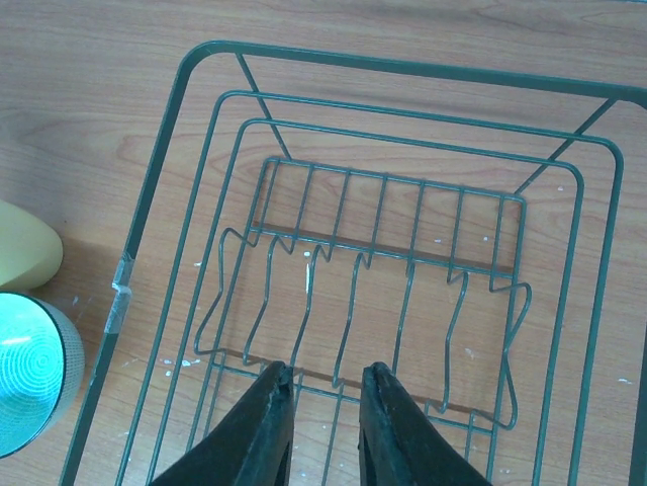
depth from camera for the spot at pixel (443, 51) ~333 mm
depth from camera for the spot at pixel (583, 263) ~287 mm
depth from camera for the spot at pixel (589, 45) ~317 mm
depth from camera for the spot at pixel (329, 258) ~313 mm
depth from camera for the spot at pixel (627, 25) ~315 mm
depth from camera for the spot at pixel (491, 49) ~327 mm
